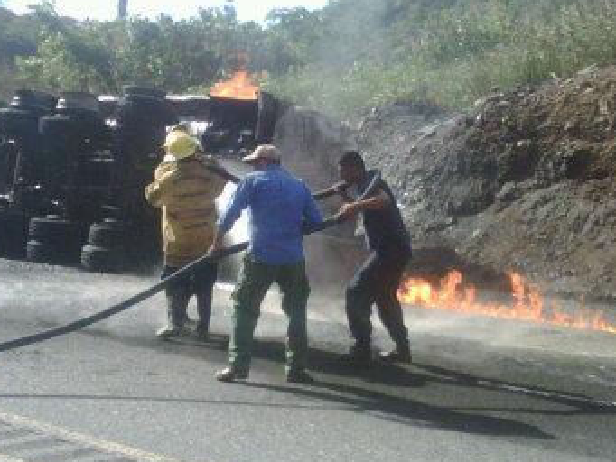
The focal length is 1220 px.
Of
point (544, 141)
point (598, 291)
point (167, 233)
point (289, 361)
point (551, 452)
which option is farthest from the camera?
point (544, 141)

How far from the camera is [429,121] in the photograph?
1954 centimetres

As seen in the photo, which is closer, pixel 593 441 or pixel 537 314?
pixel 593 441

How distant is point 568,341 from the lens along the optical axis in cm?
1134

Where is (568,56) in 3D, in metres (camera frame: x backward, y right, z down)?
(-17.84, 3.80, -2.55)

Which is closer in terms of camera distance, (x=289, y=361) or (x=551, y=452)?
(x=551, y=452)

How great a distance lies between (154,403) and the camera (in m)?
7.79

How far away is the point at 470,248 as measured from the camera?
51.1 ft

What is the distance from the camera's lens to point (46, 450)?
6.46 metres

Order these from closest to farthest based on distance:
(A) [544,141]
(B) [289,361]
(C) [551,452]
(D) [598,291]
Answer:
(C) [551,452] → (B) [289,361] → (D) [598,291] → (A) [544,141]

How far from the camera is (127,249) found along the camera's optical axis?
47.8 feet

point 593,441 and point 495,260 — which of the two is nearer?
point 593,441

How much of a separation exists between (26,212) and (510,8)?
13213 millimetres

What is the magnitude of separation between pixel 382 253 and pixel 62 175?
725 cm

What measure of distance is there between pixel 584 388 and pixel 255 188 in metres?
2.81

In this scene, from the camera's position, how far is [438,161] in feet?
56.3

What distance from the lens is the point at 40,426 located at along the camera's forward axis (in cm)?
700

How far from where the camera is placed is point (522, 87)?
17381 millimetres

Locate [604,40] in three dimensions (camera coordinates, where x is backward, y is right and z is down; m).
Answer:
(-17.67, 4.29, -2.76)

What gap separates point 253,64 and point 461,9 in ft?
19.5

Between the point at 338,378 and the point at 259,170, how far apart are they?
1631 mm

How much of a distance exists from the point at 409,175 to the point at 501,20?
7.06 m

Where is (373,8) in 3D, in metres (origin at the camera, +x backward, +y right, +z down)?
(-45.63, 2.44, -8.36)
